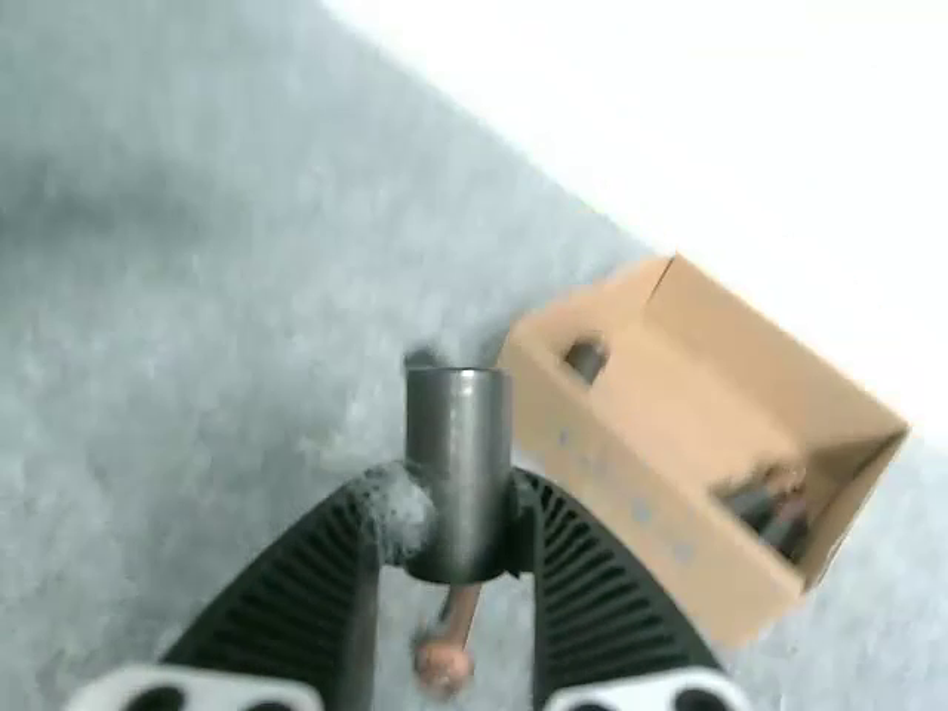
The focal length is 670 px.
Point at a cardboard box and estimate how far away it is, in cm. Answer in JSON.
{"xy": [705, 393], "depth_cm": 39.3}
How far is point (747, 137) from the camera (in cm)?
42.9
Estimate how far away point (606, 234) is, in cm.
50.1
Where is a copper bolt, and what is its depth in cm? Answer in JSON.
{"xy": [442, 659], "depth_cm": 22.8}
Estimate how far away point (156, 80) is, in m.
0.460
